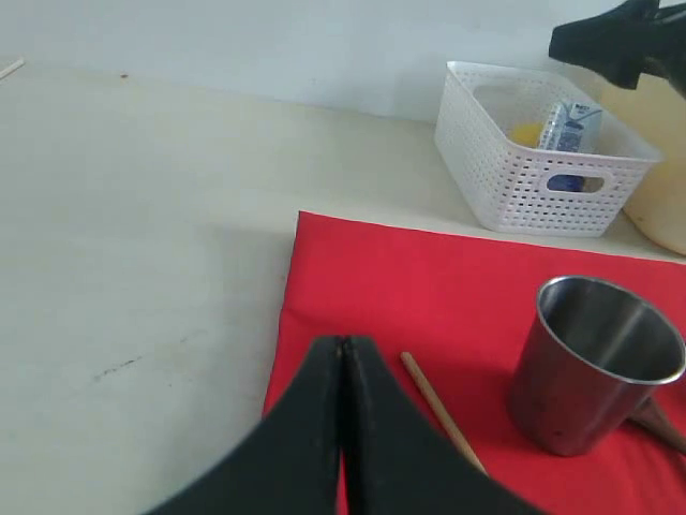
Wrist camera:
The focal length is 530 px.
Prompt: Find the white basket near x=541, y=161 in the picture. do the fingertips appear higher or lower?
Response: lower

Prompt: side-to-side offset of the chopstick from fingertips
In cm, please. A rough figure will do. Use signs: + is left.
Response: -6

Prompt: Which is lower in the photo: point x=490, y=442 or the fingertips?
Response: point x=490, y=442

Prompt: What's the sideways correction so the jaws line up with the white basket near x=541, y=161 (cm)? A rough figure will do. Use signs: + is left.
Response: -16

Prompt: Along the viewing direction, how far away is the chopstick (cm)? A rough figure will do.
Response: 31

